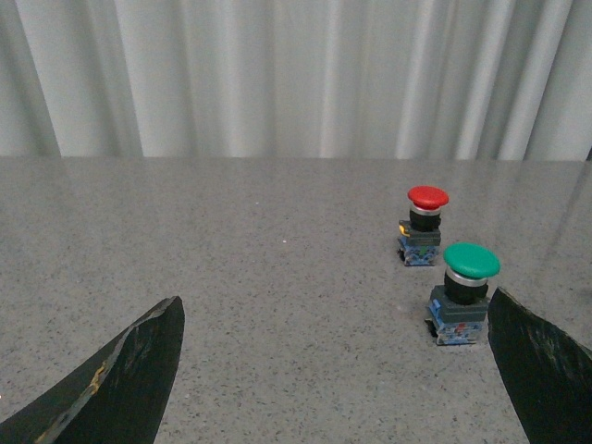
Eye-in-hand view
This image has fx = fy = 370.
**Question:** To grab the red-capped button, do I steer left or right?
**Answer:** right

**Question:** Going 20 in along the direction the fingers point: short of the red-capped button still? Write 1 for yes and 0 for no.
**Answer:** 0

